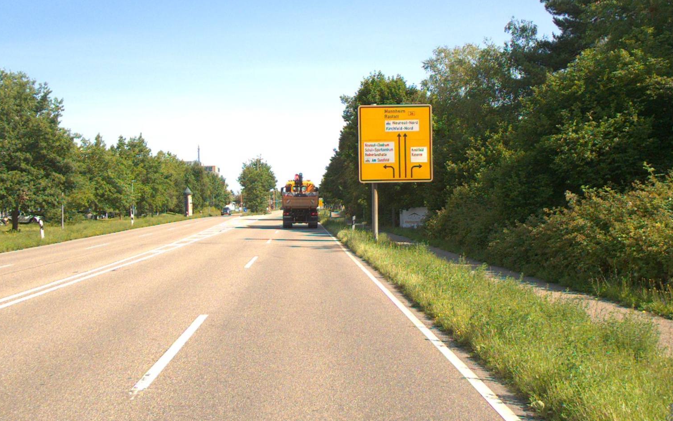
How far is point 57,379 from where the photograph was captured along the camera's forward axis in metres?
6.40

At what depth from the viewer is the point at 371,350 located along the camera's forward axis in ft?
25.5

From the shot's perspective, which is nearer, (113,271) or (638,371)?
(638,371)

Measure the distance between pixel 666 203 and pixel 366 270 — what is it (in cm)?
659

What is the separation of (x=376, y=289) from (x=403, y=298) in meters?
1.15

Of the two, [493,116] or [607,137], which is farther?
[493,116]

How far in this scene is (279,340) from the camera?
26.7 ft

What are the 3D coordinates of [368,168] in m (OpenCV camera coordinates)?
(1.41, -1.75, 31.84)

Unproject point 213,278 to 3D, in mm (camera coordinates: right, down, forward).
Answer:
(-2569, 1352, 15042)

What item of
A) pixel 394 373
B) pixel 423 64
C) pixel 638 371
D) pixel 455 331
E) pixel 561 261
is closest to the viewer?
pixel 638 371

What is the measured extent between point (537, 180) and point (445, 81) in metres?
26.3

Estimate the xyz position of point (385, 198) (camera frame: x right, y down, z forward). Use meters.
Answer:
(3.39, -0.82, 50.79)

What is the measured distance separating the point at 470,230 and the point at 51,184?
38184mm

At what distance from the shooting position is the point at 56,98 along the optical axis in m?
55.5

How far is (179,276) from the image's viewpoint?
15.4 meters

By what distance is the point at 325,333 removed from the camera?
28.3 feet

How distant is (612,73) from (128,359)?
59.1 feet

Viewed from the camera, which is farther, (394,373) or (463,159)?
(463,159)

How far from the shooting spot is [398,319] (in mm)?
9809

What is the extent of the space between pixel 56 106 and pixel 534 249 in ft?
153

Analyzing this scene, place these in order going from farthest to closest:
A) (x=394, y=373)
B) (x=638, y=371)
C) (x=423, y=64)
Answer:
(x=423, y=64), (x=394, y=373), (x=638, y=371)

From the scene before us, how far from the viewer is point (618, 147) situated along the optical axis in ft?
67.4

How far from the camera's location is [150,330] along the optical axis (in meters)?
8.76
